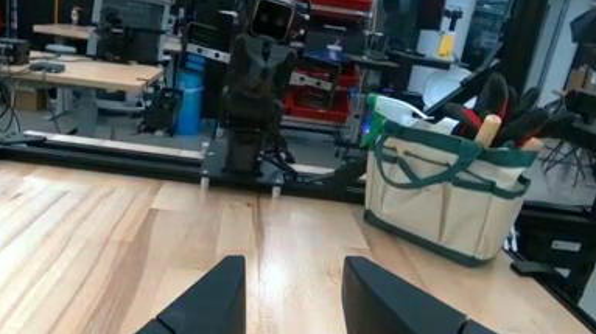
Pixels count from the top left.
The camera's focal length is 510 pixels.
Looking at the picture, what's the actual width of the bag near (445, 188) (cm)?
18.5 cm.
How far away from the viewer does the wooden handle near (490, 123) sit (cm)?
54.9 cm.
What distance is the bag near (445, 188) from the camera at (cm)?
58.9 cm.
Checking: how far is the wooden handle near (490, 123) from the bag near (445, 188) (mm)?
88 mm.
